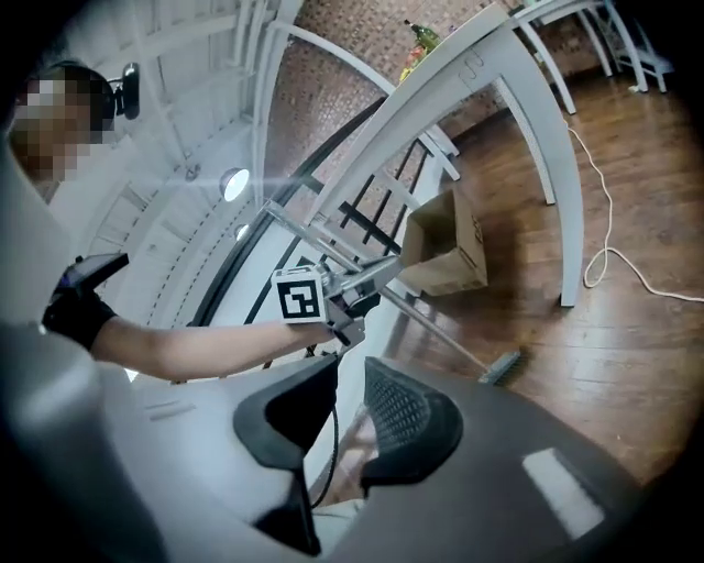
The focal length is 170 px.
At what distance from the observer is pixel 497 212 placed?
2.288 feet

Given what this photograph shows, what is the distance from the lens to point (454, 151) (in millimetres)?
1232

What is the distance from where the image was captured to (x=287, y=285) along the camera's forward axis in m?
0.217

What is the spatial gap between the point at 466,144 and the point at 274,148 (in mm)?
3093

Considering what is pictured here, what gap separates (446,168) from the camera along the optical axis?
1.088 metres

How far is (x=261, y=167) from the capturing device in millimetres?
2957

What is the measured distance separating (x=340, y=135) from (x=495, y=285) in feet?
4.285

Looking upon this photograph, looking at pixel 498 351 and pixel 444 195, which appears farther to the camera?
pixel 444 195

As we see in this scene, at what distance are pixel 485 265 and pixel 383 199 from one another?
79.1 cm

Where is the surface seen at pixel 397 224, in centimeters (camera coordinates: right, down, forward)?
(33.4, -39.8, 118.7)

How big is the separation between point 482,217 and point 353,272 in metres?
0.951

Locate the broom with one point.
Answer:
(503, 366)

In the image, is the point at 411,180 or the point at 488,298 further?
the point at 411,180

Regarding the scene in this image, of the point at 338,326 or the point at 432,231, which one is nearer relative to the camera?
the point at 338,326

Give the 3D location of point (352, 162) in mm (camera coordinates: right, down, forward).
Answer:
(0, -241, 306)

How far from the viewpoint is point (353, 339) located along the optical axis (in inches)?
10.34

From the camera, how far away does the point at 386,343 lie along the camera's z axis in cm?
93.5

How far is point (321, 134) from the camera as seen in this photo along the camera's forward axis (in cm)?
200.5
